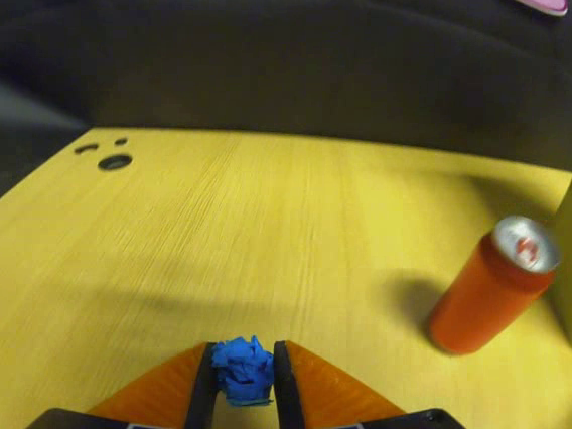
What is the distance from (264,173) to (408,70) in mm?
252

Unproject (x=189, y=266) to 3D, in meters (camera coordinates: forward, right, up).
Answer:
(0.270, -0.083, -0.052)

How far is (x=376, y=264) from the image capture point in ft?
0.959

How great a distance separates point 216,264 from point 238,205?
0.096m

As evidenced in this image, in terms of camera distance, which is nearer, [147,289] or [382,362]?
[382,362]

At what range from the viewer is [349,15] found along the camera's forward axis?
0.318m

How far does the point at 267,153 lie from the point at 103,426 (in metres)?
0.433

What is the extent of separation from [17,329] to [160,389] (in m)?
0.196

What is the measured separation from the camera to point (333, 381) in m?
0.108

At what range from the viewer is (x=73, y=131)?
1.553 feet

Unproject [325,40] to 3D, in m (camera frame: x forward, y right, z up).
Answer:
(0.348, 0.057, 0.245)

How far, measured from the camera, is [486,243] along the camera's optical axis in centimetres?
18.6

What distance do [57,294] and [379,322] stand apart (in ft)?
0.890

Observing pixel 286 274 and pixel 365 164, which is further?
pixel 365 164

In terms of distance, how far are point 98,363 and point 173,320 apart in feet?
0.231

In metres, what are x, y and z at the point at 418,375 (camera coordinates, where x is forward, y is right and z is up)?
(0.198, 0.102, -0.134)

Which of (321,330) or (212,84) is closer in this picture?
(321,330)

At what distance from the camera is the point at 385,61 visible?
0.364 m

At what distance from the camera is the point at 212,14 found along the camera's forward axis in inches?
12.65

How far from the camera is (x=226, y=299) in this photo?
9.69 inches

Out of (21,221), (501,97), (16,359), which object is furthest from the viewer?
(501,97)

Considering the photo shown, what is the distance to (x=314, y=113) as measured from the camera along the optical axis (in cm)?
44.1

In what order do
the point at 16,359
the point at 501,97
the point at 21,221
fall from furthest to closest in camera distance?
the point at 501,97 → the point at 21,221 → the point at 16,359
